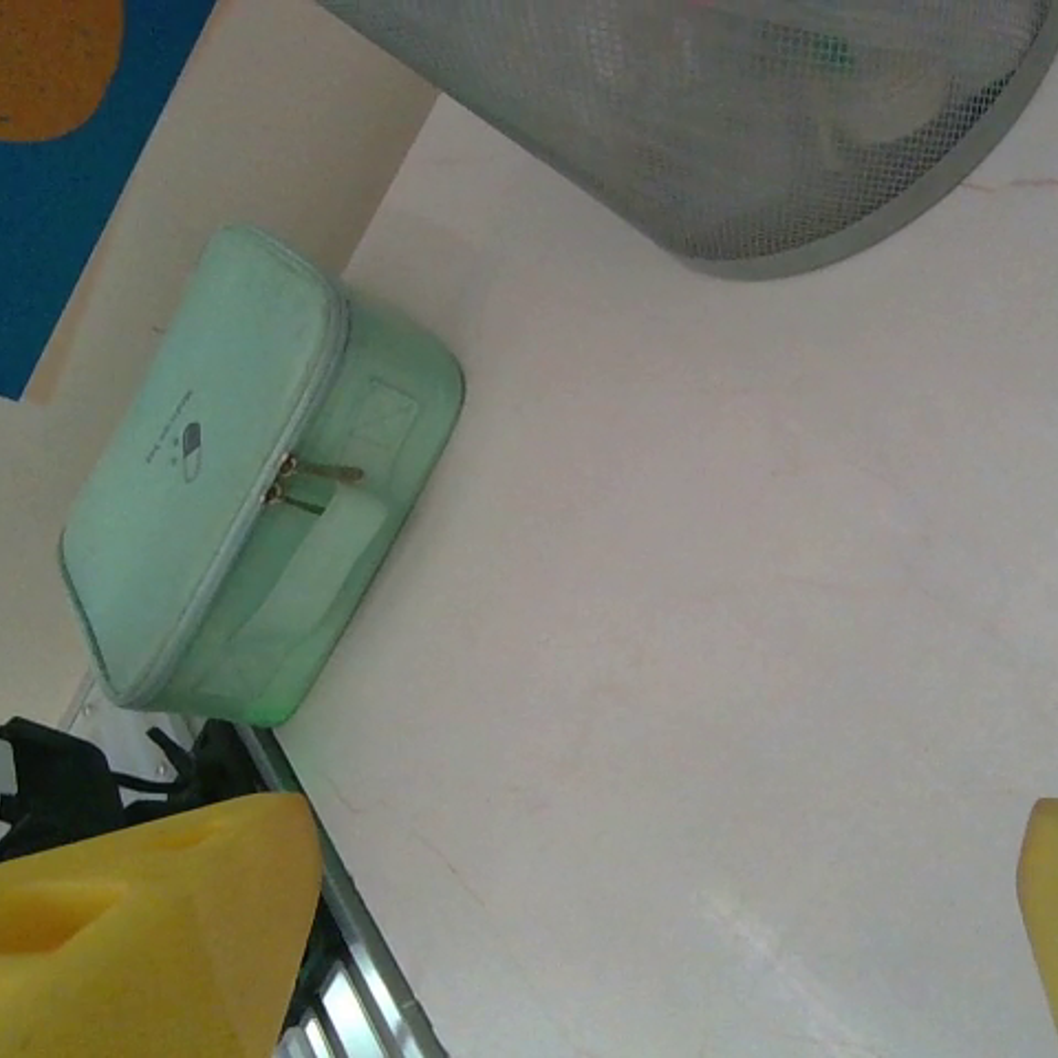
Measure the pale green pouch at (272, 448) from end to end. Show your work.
Physical size: about 23.9 cm
Endpoints: (138, 709), (351, 296)
Size in the image = sqrt((351 - 138)^2 + (709 - 296)^2) = 465 px
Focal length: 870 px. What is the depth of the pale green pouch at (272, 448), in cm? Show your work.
Depth = focal length * physical size / size in the image = 870 * 23.9 / 465 = 44.7 cm
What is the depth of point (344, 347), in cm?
42.6
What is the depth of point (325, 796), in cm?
46.2
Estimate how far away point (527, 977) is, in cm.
34.4
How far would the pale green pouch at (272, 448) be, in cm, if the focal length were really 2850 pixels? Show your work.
Depth = focal length * physical size / size in the image = 2850 * 23.9 / 465 = 146.5 cm
